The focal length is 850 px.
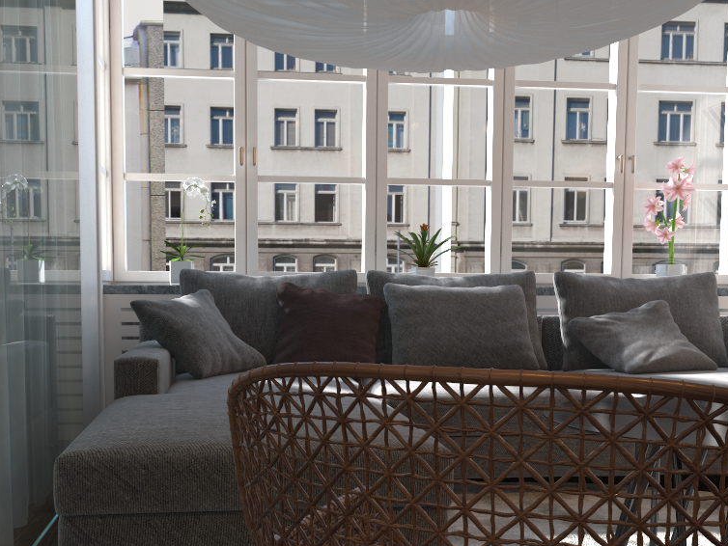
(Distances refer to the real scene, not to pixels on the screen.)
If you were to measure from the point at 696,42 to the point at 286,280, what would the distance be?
52812 mm

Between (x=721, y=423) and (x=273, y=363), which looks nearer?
(x=721, y=423)

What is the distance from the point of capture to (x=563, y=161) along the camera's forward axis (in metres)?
53.5

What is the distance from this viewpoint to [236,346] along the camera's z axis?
140 inches

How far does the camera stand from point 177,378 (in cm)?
349

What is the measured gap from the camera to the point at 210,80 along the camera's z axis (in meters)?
60.6

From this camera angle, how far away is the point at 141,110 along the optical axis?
60022 millimetres

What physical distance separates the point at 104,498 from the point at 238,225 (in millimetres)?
2667

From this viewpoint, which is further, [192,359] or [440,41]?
[192,359]

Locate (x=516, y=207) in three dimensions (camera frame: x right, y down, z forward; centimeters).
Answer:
(942, -398, 5423)

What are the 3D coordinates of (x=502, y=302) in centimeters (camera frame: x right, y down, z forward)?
(63, 14, 390)

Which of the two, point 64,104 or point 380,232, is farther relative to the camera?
point 380,232

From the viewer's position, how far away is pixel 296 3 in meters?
2.06

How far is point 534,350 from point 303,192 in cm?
5638

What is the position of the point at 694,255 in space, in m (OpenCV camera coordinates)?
(19.10, -0.96, 50.73)

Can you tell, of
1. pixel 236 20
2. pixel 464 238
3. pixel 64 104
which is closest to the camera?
pixel 236 20

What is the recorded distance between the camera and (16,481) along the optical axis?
2323 millimetres

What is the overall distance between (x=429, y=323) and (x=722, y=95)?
52.1 metres

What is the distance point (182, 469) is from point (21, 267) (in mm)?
882

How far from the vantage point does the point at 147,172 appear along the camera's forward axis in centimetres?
6009

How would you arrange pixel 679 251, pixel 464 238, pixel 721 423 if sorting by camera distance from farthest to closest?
pixel 464 238, pixel 679 251, pixel 721 423

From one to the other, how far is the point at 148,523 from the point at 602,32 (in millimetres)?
1698

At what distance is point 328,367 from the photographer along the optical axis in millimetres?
903
